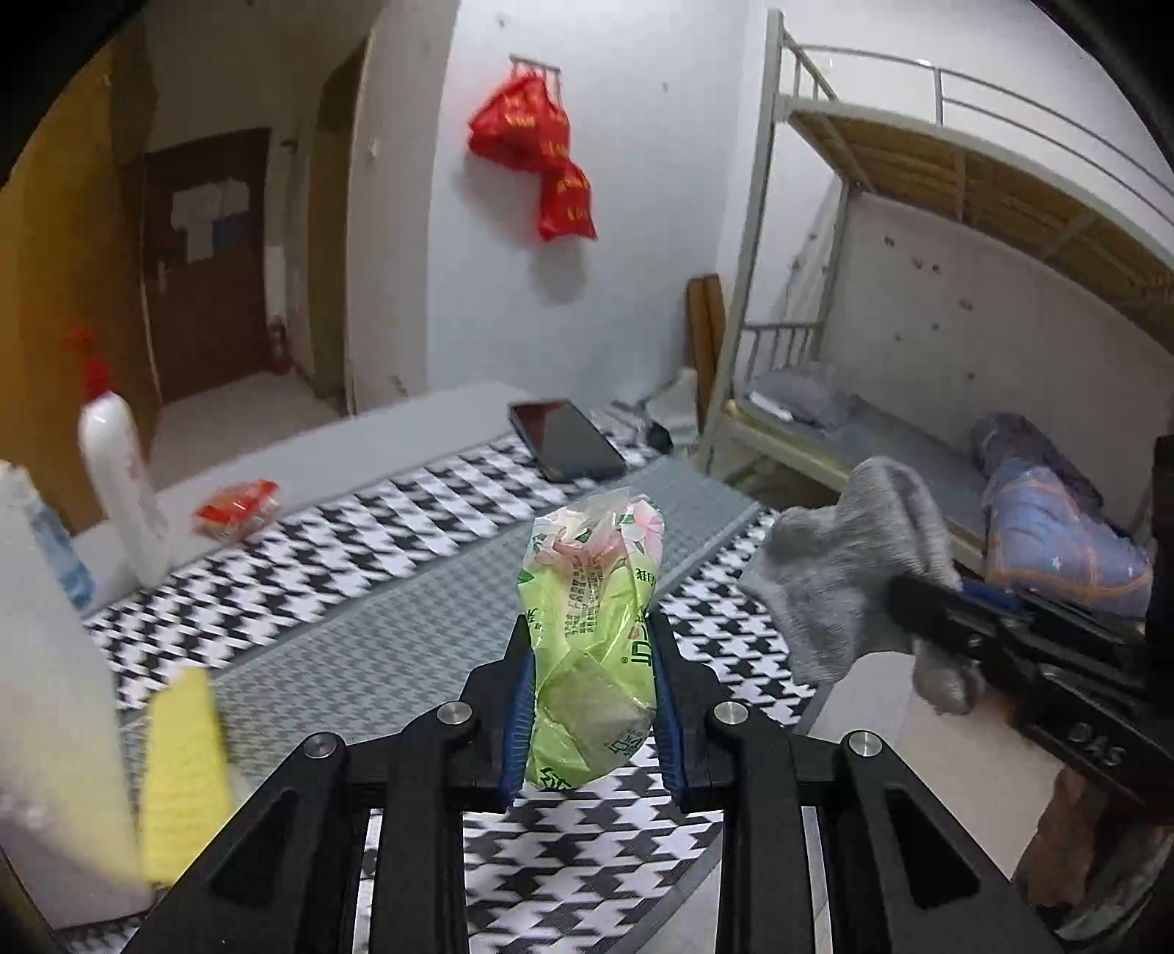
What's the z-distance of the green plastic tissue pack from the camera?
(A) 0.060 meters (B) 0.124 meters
B
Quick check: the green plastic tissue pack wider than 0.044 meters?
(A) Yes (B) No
B
